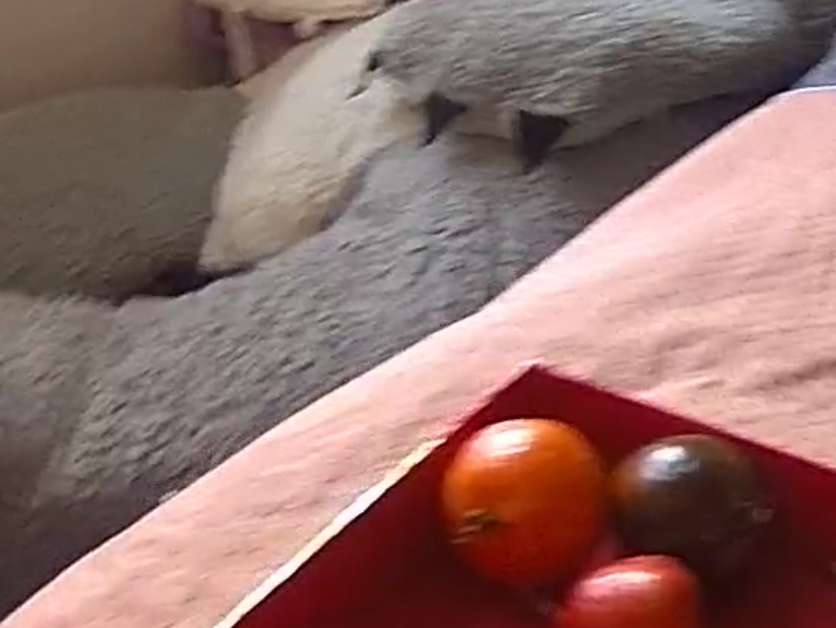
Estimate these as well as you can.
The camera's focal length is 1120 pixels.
After spinning the image a full circle, would the red tomato at (631, 619) lie right or left of centre?
Answer: Right
If a sheet slid horizontally across the camera's lens and covered the dark tomato at (694, 507) before the orange tomato at (521, 499), which side did it come in from, left or right?
Answer: Right
